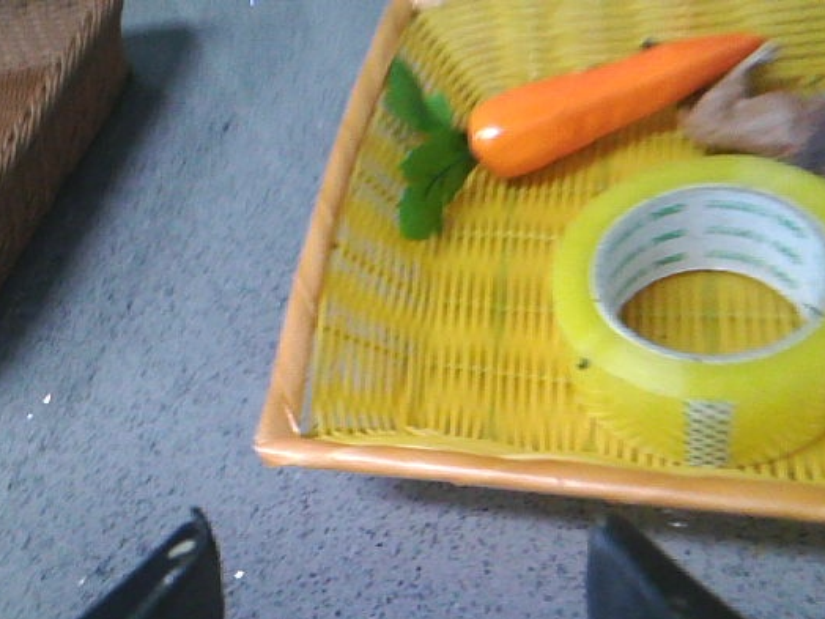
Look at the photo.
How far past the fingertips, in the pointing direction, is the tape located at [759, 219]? approx. 19.3 centimeters
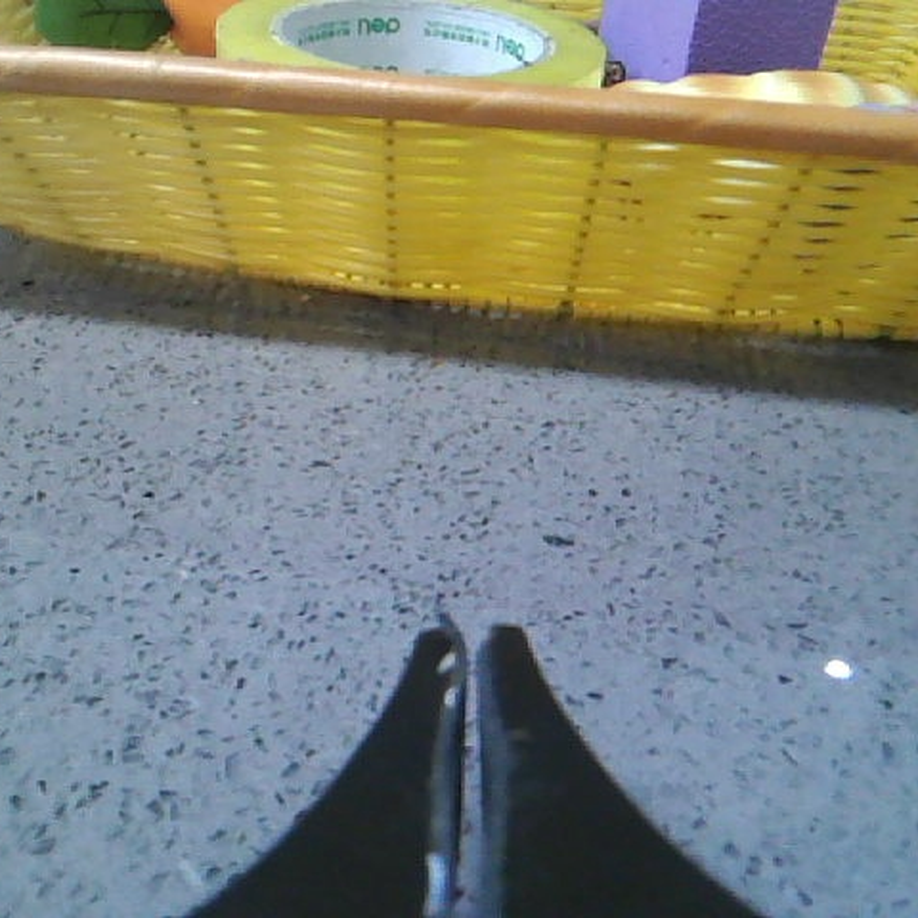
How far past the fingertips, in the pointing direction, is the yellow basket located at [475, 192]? approx. 11.9 centimeters
